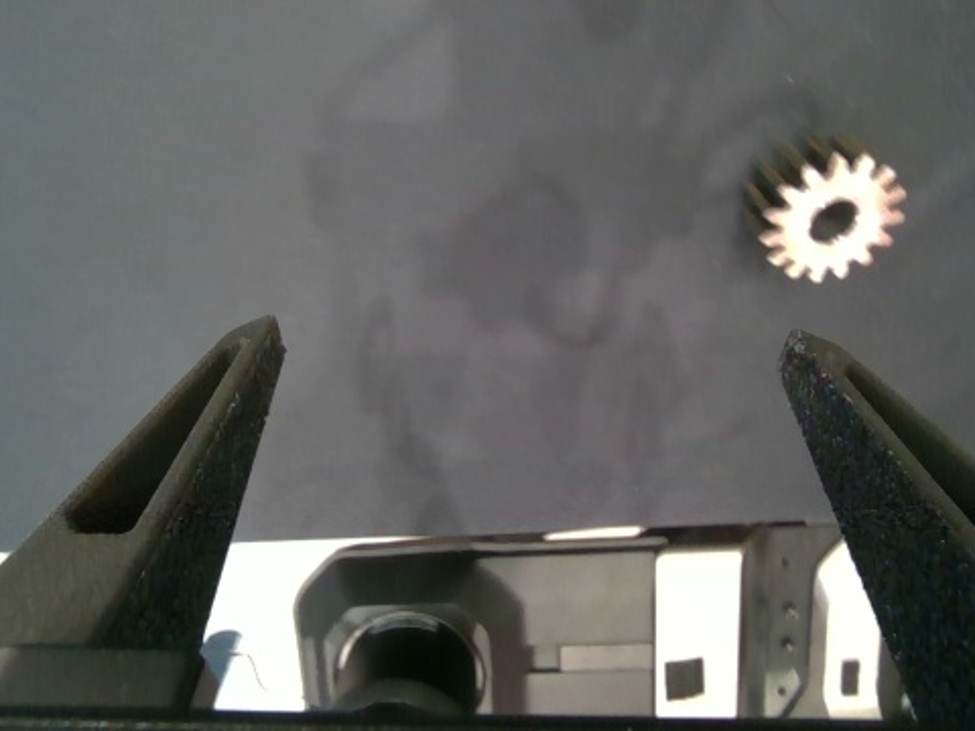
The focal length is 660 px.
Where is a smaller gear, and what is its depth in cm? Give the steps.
Pixel: (827, 195)
Opposite edges: (794, 148), (856, 262)
Apparent span = sqrt((856 - 794)^2 + (262 - 148)^2) = 130 px
Real span ≈ 4.2 cm
Depth = focal length * real span / apparent span = 660 * 4.2 / 130 = 21.3 cm
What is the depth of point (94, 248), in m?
0.239
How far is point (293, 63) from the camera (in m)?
0.200
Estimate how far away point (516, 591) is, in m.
0.408
